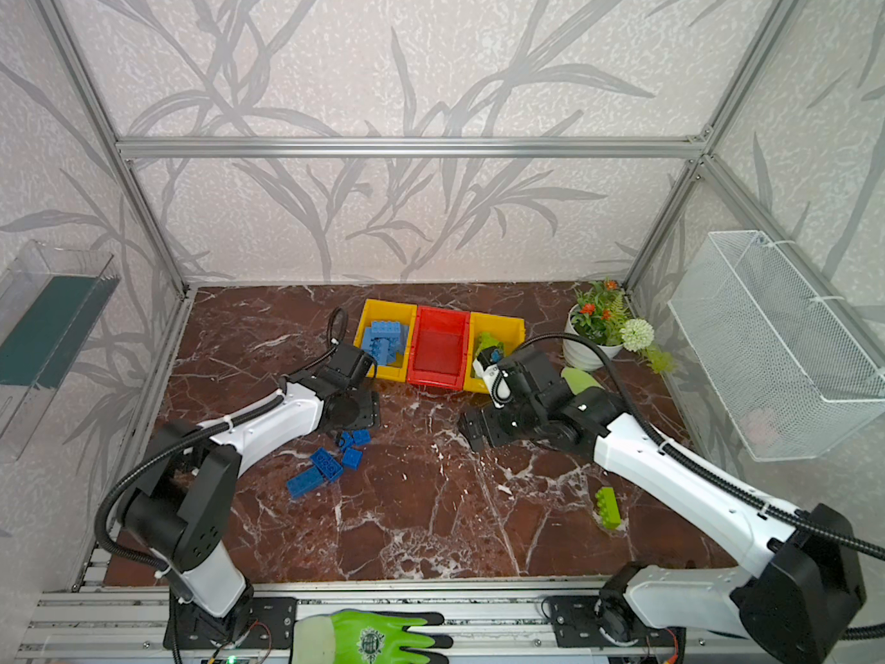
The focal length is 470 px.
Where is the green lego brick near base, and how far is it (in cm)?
(607, 504), 84.2 cm
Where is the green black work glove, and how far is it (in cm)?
(361, 648), 71.5 cm
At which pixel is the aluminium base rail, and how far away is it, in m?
(97, 623), 0.761 m
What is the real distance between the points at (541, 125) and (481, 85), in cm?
15.3
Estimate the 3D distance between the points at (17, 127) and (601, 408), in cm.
93.8
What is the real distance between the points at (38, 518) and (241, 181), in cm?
73.1
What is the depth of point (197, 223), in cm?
112.5
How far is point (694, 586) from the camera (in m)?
0.547
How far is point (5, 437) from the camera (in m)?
0.549
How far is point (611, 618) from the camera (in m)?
0.661
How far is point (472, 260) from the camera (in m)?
1.222
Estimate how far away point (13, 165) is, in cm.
72.5
